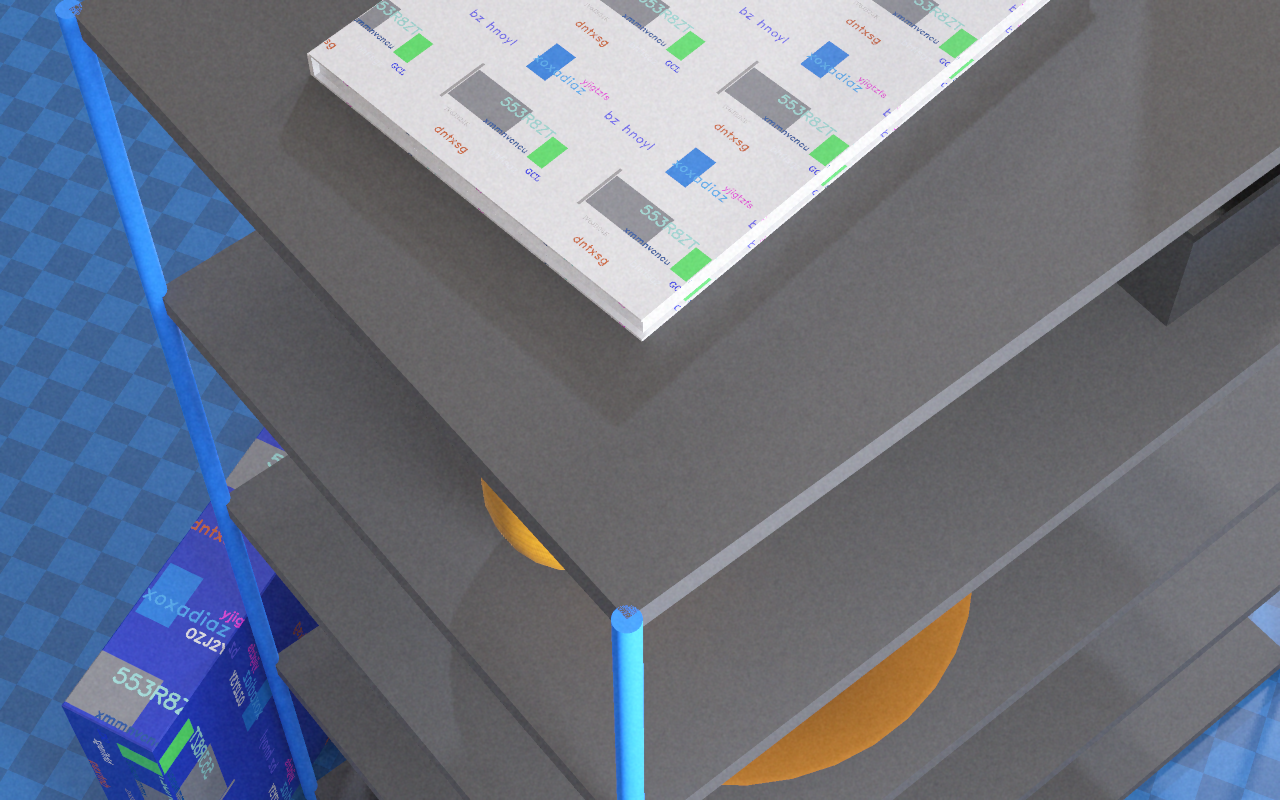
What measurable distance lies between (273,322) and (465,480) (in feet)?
0.338

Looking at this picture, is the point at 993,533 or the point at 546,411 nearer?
the point at 546,411

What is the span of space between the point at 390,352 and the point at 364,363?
188 millimetres

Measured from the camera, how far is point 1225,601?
1.138m

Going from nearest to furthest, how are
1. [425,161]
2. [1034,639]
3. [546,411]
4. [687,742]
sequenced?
[546,411] < [425,161] < [687,742] < [1034,639]

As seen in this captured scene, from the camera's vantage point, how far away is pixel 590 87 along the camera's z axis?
70.1 centimetres

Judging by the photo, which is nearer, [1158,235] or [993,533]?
[1158,235]

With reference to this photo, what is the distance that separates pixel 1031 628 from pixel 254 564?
0.388 m

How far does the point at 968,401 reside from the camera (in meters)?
0.835

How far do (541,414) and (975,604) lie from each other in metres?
0.368

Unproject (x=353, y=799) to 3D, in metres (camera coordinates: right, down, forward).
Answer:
(-0.158, 0.220, 1.247)

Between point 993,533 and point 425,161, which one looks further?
point 993,533

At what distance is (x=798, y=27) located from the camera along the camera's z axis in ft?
2.345

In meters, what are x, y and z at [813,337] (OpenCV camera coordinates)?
(0.051, -0.018, 0.662)

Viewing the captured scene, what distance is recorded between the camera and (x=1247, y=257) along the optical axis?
0.860 metres

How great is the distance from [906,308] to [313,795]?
686 mm

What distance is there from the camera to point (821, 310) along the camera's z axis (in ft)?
2.190

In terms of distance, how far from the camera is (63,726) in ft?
4.214

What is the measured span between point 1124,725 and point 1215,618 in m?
0.156

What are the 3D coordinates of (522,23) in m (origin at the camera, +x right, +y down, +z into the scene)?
(-0.037, -0.119, 0.716)

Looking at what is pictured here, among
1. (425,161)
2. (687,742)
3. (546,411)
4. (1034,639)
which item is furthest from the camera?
(1034,639)

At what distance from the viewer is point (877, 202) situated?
0.690 meters

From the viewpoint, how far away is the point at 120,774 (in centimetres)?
111.6
